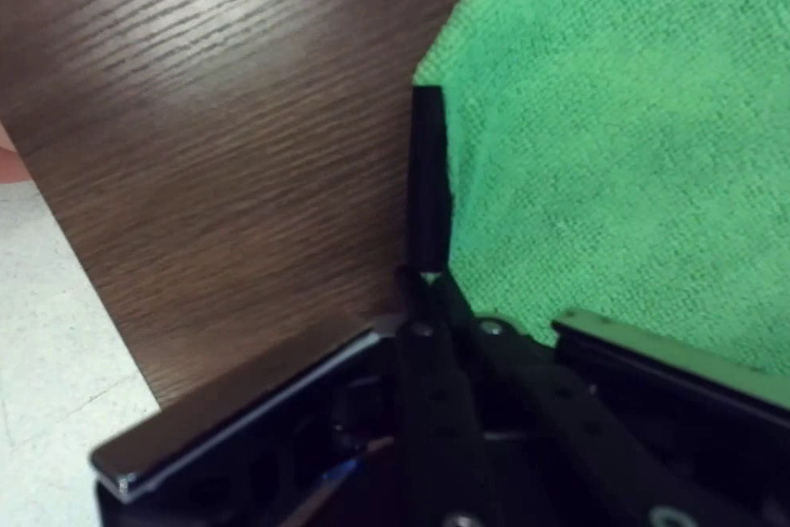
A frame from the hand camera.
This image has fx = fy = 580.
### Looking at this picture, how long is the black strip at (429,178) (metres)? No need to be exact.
0.05 meters

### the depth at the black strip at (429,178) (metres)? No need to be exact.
0.16 meters

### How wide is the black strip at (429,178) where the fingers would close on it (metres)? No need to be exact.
0.01 meters

